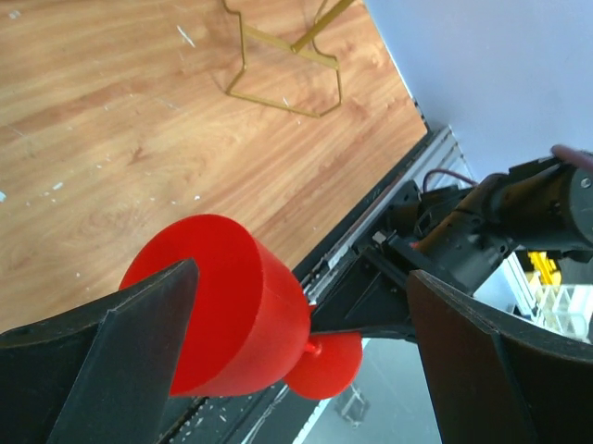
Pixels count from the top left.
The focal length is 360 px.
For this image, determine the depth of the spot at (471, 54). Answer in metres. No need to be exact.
Approximately 0.66m.
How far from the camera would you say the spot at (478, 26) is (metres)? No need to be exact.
0.63m, roughly.
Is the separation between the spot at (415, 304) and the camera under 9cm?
no
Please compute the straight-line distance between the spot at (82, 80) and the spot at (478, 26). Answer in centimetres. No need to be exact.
Somewhere around 63cm.
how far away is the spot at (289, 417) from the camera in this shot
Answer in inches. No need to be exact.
Around 16in.
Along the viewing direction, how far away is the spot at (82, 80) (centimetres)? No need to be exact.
33cm, roughly.
